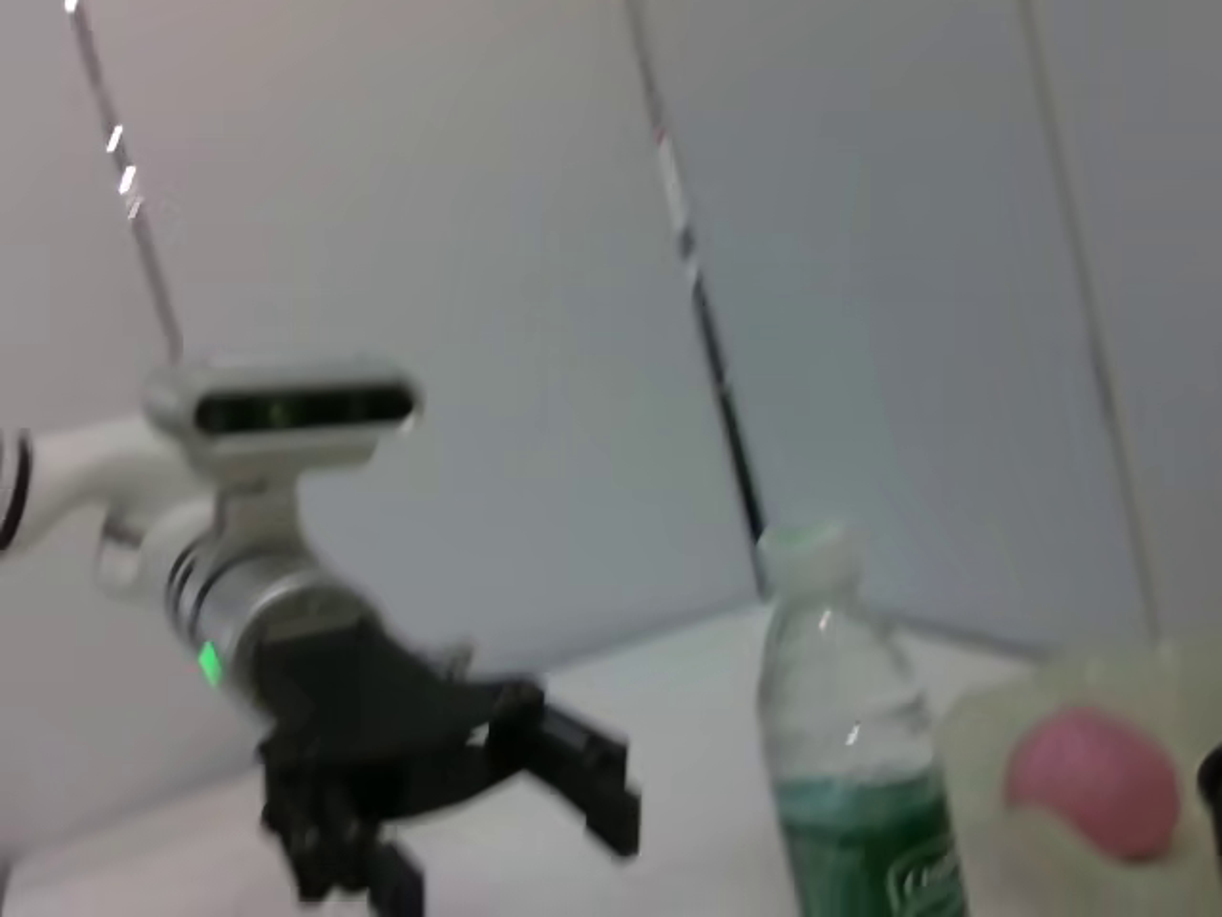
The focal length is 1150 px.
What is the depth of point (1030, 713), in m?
0.528
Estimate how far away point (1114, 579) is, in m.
0.645
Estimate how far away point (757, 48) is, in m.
0.802
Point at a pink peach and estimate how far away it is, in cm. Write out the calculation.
Pixel: (1089, 774)
Edges: (1076, 827), (1131, 725)
Span in the image = sqrt((1131 - 1076)**2 + (827 - 725)**2) = 116 px
Physical span ~ 4.7 cm
Depth = focal length * physical span / span in the image = 1150 * 4.7 / 116 = 46.6 cm
